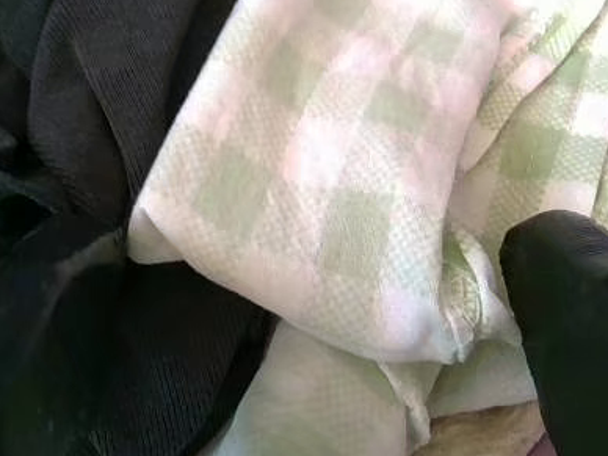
**Need depth of the checked cloth near (342, 143) from the camera. Give it in centimetres.**
around 9.5 cm

**Say which is nearer to the lens: pixel (417, 226) or pixel (569, 163).**
pixel (417, 226)

**How far does the camera sit from pixel (166, 267)? Give it in centimetres.**
around 10.2 cm

**For this image, determine the depth of pixel (243, 224). Give it in centimetres.**
around 8.9 cm

**What is the depth value of pixel (312, 60)? Give it in centimetres.**
around 10.3 cm

**How far away does pixel (303, 289) sit from the point where this was shot? Give it in centimetres.**
around 8.9 cm

